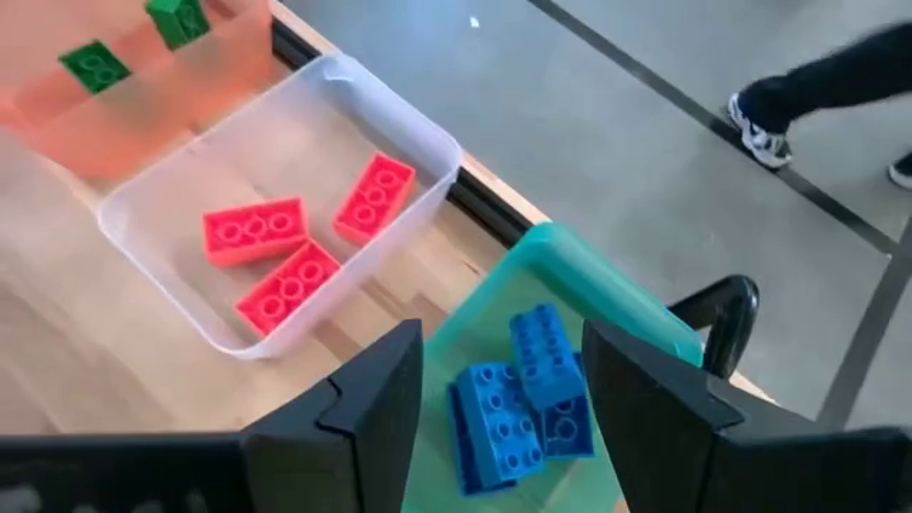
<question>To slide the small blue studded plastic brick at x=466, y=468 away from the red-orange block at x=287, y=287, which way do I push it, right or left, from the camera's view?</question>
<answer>Right</answer>
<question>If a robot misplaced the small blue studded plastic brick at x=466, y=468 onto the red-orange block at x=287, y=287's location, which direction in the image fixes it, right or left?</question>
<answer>Right</answer>
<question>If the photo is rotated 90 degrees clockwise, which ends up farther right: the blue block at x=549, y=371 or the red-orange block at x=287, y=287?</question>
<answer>The red-orange block</answer>
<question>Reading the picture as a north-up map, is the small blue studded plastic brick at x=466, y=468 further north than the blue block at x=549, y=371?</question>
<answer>No</answer>
